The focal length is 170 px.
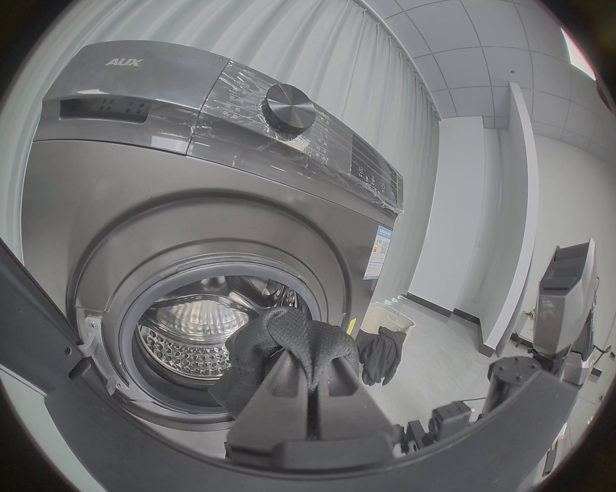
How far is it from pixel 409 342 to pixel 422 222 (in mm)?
1473

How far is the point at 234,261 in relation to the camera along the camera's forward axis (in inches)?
6.87

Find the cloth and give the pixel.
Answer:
(302, 332)

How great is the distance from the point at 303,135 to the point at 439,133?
3.133 metres

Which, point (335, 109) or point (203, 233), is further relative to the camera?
point (335, 109)

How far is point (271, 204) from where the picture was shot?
18.0 cm

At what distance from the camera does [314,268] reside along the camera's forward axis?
249 mm

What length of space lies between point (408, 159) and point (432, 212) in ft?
3.524

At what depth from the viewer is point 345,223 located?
24.7cm

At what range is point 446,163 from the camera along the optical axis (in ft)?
5.995

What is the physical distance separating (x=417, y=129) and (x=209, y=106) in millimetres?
2145

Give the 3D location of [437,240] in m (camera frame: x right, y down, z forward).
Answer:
(1.768, -0.076, 1.917)

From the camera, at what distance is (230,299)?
0.482m

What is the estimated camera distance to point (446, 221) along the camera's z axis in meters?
1.832

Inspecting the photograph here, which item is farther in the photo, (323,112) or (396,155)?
(396,155)

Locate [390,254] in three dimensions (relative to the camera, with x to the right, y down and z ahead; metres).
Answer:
(0.806, 0.086, 1.519)

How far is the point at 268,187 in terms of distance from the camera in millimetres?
169

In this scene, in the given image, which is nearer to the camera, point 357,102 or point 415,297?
point 357,102
